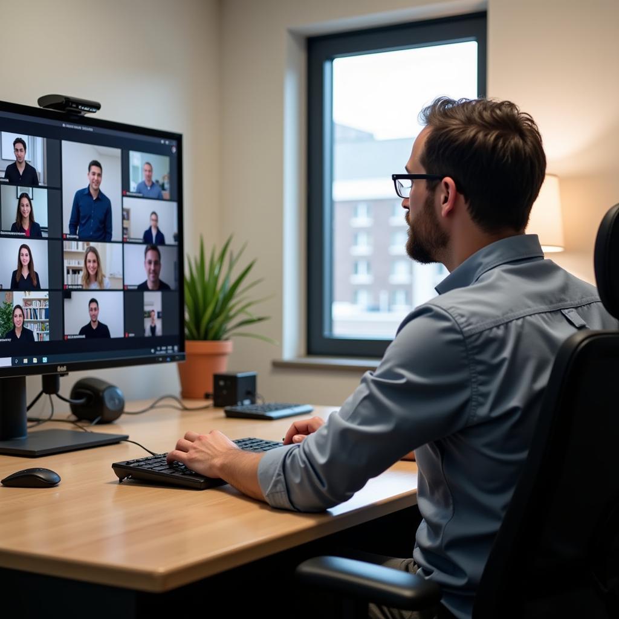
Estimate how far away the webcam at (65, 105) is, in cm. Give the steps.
Edges: (38, 99), (99, 110)
True size ≈ 13.9 cm
Apparent size = √((99 - 38)² + (110 - 99)²) = 62 px
Focal length ≈ 830 px
Depth = focal length · true size / apparent size = 830 · 13.9 / 62 = 186.1 cm
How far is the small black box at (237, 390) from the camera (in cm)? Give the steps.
Edges: (213, 389), (256, 389)
True size ≈ 13.0 cm
Apparent size = 256 - 213 = 43 px
Depth = focal length · true size / apparent size = 830 · 13.0 / 43 = 250.9 cm
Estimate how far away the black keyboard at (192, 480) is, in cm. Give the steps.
Edges: (115, 475), (282, 444)
True size ≈ 30.1 cm
Apparent size = √((282 - 115)² + (475 - 444)²) = 170 px
Depth = focal length · true size / apparent size = 830 · 30.1 / 170 = 147.0 cm
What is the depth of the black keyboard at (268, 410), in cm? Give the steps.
Edges: (224, 411), (313, 411)
True size ≈ 24.3 cm
Apparent size = 313 - 224 = 89 px
Depth = focal length · true size / apparent size = 830 · 24.3 / 89 = 226.6 cm
